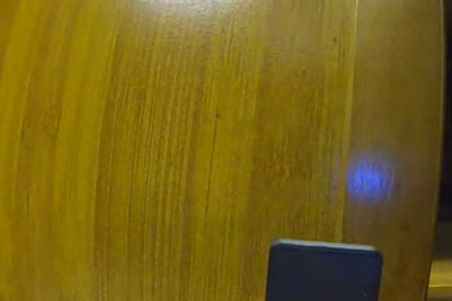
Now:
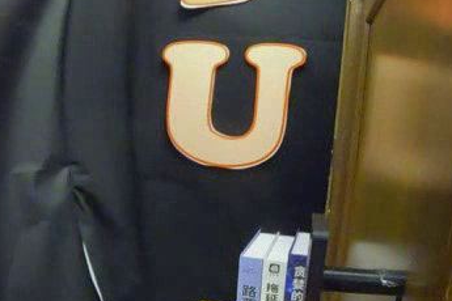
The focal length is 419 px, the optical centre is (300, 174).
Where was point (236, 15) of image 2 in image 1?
hidden
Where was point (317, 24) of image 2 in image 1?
hidden
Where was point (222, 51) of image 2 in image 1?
hidden
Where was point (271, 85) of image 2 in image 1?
hidden
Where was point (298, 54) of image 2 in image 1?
hidden
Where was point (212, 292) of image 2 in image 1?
out of view
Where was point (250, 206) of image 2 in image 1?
hidden
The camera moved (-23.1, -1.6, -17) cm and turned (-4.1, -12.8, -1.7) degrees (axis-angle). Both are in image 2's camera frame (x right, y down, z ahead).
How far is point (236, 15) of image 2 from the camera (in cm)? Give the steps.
In image 1: hidden, so can't triangulate
Estimated depth ≈ 87.4 cm
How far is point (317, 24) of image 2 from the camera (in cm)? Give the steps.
In image 1: hidden, so can't triangulate
Estimated depth ≈ 86.8 cm
